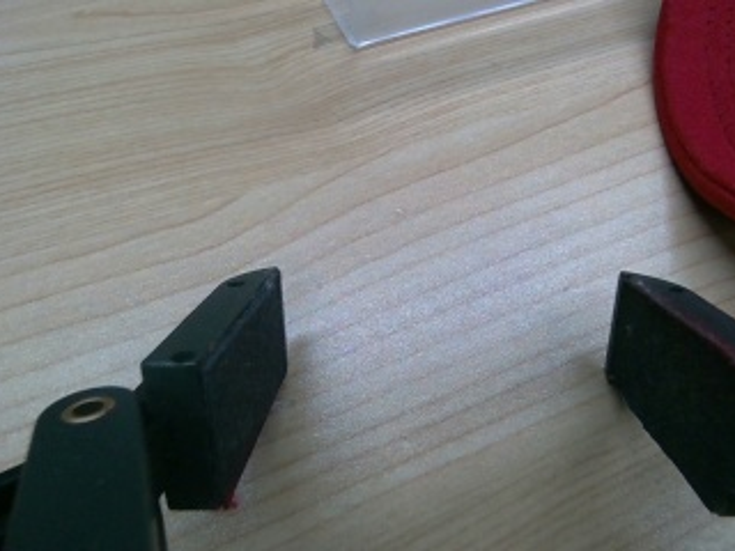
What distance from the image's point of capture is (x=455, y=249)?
4.66 inches

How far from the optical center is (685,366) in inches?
2.70

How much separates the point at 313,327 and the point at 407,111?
0.070 meters

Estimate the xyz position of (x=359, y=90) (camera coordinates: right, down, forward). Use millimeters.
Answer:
(-2, -54, 147)

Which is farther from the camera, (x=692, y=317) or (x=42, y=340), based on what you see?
(x=42, y=340)

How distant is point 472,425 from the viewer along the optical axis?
0.322 feet

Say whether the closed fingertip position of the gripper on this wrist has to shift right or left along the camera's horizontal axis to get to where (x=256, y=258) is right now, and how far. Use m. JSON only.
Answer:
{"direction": "left", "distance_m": 0.043}

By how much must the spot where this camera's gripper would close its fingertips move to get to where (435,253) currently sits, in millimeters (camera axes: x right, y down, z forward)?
(-1, -11, 7)

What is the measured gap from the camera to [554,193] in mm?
125

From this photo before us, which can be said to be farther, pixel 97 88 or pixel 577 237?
pixel 97 88

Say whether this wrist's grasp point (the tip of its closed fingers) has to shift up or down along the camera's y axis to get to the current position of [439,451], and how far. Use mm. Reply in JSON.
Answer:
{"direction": "down", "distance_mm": 28}

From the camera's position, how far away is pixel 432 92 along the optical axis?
5.70 inches

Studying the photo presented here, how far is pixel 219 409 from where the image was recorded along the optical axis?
0.212 feet

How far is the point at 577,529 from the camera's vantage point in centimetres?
8.8

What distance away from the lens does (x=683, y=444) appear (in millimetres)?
70

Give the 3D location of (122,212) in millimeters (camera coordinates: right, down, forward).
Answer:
(-61, -16, 129)

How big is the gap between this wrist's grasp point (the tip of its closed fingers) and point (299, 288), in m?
0.033

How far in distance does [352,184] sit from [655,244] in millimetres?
77

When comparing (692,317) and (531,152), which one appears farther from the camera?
(531,152)

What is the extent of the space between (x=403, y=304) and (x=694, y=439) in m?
0.062

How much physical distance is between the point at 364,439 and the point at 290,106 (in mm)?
96

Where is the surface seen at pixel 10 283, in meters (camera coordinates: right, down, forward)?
(-0.083, 0.002, 0.121)

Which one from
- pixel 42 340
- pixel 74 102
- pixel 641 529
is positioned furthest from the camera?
pixel 74 102

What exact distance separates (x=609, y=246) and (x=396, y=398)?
64mm

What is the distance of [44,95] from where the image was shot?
15.2cm

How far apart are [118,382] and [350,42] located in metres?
0.117

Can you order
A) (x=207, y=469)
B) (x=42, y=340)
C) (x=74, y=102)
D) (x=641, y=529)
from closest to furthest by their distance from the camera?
(x=207, y=469) → (x=641, y=529) → (x=42, y=340) → (x=74, y=102)
